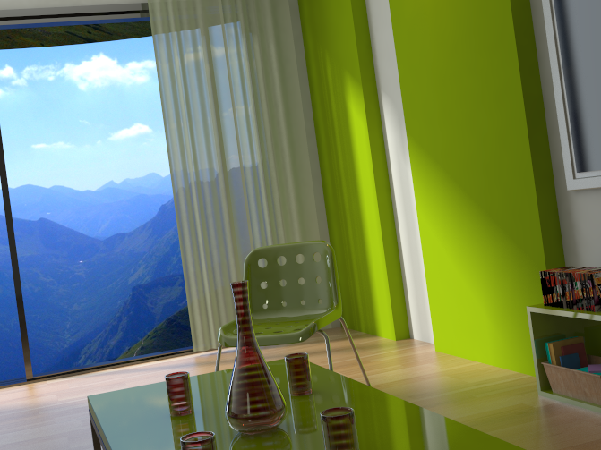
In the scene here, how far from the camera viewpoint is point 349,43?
5131mm

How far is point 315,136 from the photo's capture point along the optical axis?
232 inches

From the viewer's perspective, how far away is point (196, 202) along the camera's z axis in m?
5.43

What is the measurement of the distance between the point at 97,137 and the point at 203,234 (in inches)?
255

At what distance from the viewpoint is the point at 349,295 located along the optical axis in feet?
18.7

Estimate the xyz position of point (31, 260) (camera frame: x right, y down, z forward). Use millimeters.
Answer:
(-3798, 508, 11050)

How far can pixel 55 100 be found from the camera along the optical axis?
1120cm

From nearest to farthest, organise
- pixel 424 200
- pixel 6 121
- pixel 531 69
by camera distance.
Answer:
pixel 531 69 → pixel 424 200 → pixel 6 121

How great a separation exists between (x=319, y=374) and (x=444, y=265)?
6.00 ft

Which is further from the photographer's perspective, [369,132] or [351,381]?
[369,132]

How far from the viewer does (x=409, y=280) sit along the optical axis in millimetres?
5020

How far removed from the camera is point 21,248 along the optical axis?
11000 millimetres

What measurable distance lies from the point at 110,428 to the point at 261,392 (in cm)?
56

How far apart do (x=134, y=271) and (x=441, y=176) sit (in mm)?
7877

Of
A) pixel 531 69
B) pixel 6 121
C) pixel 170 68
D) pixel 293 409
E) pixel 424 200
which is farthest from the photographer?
pixel 6 121

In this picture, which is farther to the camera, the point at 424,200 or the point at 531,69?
the point at 424,200

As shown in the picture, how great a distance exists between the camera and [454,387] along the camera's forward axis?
3729mm

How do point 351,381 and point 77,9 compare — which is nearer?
point 351,381

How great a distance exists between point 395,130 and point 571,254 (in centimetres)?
166

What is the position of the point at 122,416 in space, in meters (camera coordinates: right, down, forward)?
(-0.56, 0.60, 2.46)

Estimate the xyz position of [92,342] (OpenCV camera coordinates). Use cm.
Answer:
(-299, 169, 1130)

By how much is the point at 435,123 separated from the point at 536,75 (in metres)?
0.78

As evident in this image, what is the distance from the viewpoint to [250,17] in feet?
18.5
